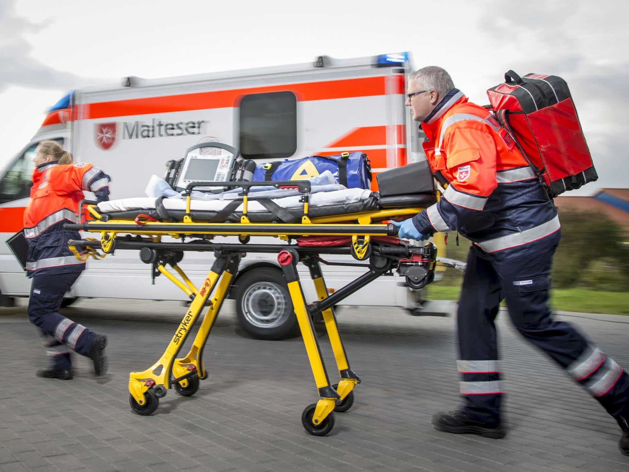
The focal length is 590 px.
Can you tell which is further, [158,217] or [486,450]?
[158,217]

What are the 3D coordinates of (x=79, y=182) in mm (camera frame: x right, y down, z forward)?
(-1886, -428, 4792)

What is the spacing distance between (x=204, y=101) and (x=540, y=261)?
5162 mm

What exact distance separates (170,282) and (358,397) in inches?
143

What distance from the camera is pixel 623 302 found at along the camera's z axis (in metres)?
10.3

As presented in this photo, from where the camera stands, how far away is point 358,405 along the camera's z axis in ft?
13.5

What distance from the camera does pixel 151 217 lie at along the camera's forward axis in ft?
12.9

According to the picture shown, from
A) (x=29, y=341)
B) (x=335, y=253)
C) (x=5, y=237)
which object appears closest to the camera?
(x=335, y=253)

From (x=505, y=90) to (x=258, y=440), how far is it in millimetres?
2392

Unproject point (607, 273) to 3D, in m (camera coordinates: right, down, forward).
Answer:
(5.85, 0.74, 11.61)

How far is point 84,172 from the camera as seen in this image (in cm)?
477

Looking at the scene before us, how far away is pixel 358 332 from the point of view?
7748 mm

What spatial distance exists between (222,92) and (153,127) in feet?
3.39

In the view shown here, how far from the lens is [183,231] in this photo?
12.2 feet

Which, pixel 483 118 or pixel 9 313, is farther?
pixel 9 313

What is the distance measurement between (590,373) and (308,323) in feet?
5.19

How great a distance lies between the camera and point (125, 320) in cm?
860

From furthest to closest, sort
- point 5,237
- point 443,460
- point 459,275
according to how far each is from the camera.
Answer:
point 459,275
point 5,237
point 443,460

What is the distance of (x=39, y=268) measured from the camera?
474cm

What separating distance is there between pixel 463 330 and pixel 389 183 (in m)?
1.00

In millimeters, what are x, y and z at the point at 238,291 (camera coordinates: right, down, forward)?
(-888, 650, 6908)

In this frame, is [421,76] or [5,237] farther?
[5,237]

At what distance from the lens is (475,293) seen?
11.6 ft
